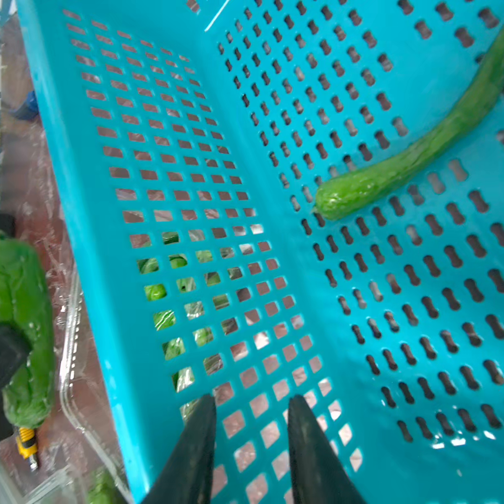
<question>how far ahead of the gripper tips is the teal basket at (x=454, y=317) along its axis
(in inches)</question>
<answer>About 1.5 in</answer>
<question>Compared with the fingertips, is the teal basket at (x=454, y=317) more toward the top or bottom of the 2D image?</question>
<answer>Top</answer>
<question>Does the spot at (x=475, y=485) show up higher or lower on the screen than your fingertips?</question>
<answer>Lower</answer>
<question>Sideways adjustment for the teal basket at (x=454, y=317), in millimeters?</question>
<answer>Right 90 mm</answer>
